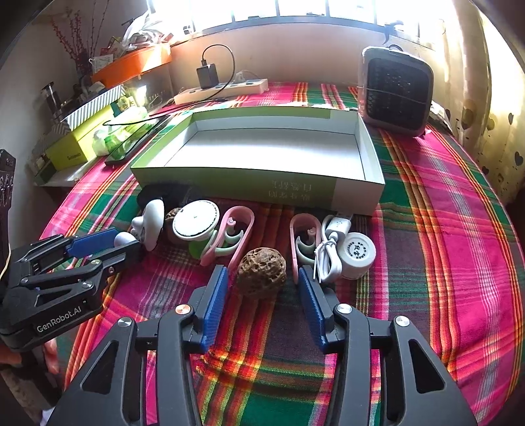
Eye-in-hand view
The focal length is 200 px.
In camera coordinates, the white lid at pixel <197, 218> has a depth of 5.1 in.
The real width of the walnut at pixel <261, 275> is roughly 1.1 in.
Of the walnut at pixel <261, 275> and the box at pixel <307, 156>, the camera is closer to the walnut.
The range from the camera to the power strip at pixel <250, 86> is 15.5 in.
